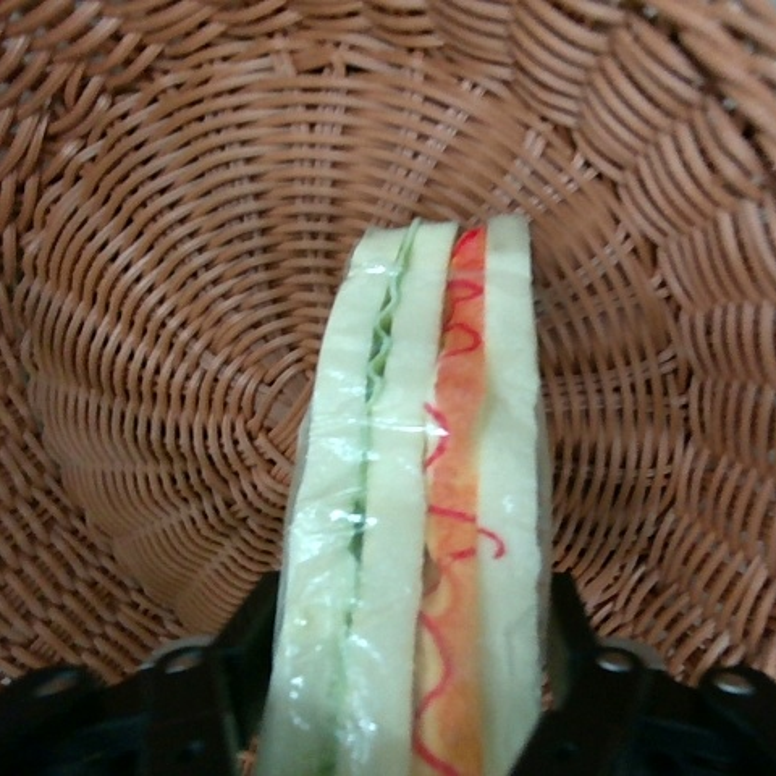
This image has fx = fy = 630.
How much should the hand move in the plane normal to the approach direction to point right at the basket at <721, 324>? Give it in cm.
right 7.7 / up 7.0

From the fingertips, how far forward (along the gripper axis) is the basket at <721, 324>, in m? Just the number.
0.008

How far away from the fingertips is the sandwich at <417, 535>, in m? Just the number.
0.048

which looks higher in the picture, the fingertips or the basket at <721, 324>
the basket at <721, 324>

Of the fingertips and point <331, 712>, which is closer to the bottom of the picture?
point <331, 712>

